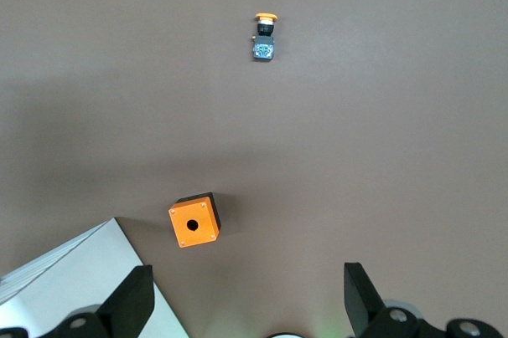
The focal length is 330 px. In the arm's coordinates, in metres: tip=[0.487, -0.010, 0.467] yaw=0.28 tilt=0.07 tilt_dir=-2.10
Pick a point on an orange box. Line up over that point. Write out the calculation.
Orange box: at (194, 217)
Spot straight below the gripper: (273, 143)
Offset right in the picture ≈ -0.143 m
Offset up in the picture ≈ -0.127 m
Picture right, in the arm's axes = (cos(yaw), sin(yaw)) = (cos(0.28), sin(0.28)) = (0.961, 0.276)
Picture up, in the arm's axes = (-sin(yaw), cos(yaw)) = (-0.276, 0.961)
Move = offset right · picture right + offset up · picture up = -0.143 · (0.961, 0.276) + (-0.127) · (-0.276, 0.961) = (-0.102, -0.162) m
Target = tip + move = (0.487, -0.010) + (-0.102, -0.162) = (0.385, -0.172) m
Distance to move = √((-0.102)² + (-0.162)²) = 0.191 m
Lined up already (within 0.02 m)? 0.191 ≥ 0.02, so no
